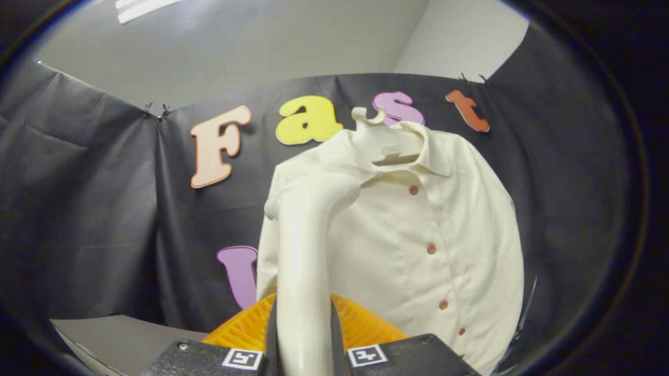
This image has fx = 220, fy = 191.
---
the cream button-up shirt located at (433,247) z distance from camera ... 27.4 centimeters.
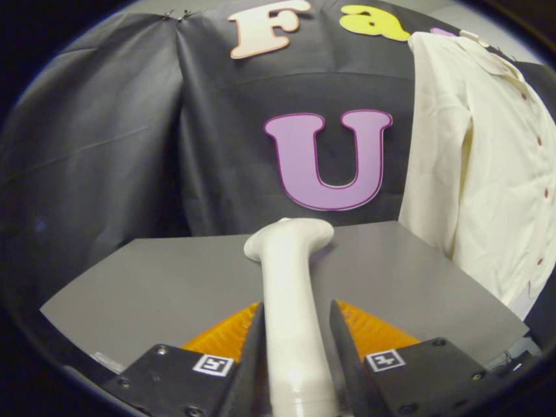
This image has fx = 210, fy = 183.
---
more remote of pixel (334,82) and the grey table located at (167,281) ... Pixel (334,82).
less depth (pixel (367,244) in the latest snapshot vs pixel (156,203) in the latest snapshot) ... Pixel (367,244) in the latest snapshot.
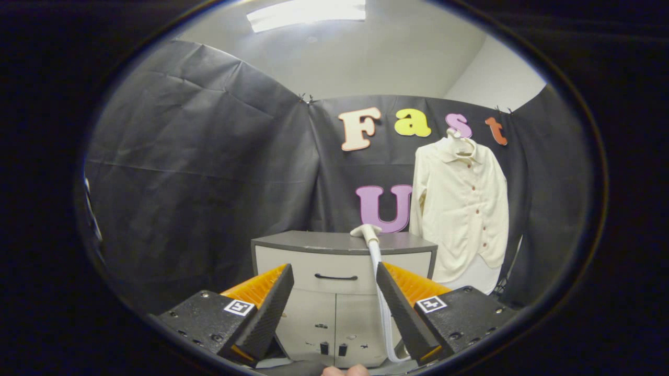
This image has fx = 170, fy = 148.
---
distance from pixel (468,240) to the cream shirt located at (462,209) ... 12.8 centimeters.
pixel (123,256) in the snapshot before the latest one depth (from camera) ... 29.0 centimeters.
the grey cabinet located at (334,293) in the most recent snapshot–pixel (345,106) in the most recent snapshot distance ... 117.3 centimeters.
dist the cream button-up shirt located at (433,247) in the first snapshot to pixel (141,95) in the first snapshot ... 257.8 centimeters.
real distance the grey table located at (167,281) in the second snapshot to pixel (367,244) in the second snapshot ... 25.9 centimeters.
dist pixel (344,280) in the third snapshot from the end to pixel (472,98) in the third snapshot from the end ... 121.5 centimeters.
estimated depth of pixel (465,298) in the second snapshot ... 11.1 centimeters.
